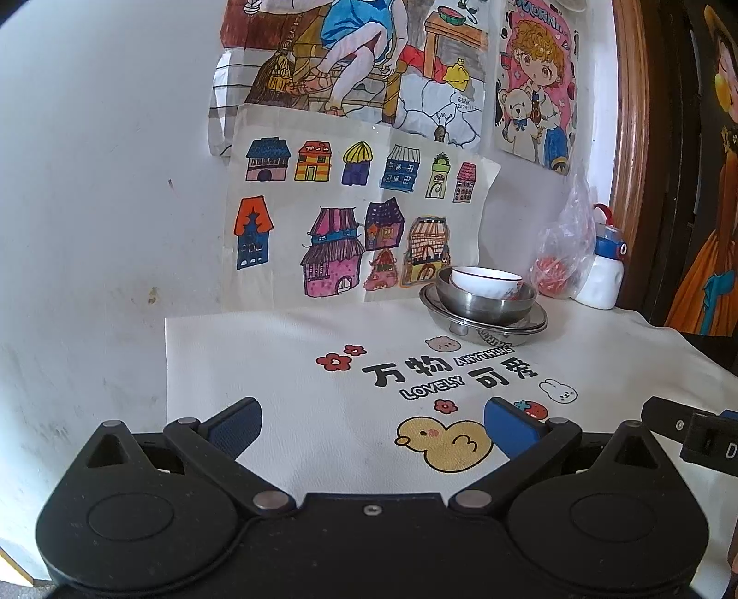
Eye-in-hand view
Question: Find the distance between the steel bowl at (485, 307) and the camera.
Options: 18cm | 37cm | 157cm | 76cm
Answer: 37cm

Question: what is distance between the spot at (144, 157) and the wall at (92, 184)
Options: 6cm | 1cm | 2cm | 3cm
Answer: 6cm

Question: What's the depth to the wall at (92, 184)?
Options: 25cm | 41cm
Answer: 25cm

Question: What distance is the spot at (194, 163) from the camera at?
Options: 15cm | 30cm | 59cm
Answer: 30cm

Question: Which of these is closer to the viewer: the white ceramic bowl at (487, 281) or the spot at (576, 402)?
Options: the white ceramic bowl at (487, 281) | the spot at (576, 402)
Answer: the spot at (576, 402)

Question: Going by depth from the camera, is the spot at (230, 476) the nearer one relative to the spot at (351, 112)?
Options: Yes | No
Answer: Yes

